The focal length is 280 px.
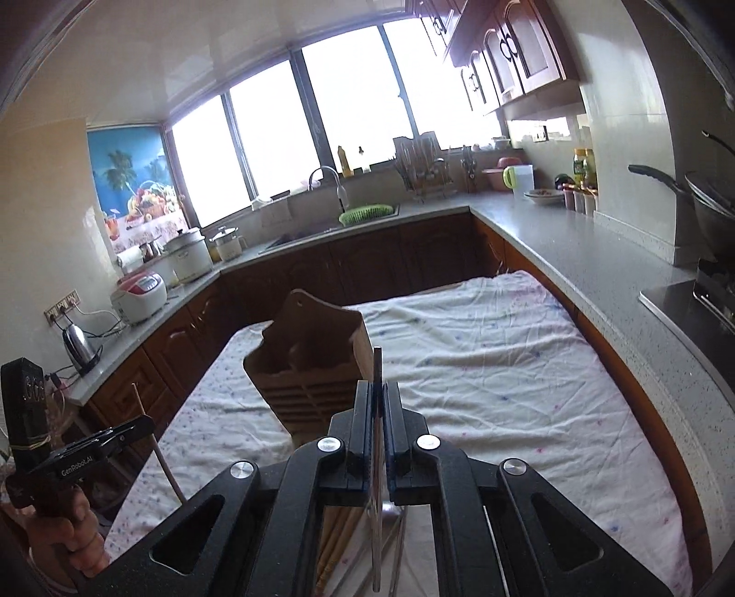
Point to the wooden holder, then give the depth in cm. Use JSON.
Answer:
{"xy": [313, 363], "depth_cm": 31.5}

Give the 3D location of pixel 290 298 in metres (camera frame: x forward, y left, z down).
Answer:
(0.339, 0.102, -0.020)

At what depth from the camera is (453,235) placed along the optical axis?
1264 millimetres

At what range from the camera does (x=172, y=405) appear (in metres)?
0.99

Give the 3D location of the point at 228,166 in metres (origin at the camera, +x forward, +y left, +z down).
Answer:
(1.839, 1.164, -1.201)

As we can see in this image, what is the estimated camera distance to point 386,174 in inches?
64.16

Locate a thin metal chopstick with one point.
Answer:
(377,368)

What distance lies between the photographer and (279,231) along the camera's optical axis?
6.166 feet

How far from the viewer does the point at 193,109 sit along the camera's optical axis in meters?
1.54

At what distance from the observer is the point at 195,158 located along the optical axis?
1.80 metres

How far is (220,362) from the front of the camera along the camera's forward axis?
0.62m

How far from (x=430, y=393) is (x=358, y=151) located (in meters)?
1.73

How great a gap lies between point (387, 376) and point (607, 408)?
328 millimetres

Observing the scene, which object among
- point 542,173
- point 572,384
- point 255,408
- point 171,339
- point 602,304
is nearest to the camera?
point 572,384

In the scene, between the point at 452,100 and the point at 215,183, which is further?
the point at 215,183

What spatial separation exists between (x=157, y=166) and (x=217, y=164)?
0.57 m

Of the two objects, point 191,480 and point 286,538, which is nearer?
point 286,538

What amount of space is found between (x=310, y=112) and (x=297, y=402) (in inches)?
80.52

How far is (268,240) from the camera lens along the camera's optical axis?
188.9 cm
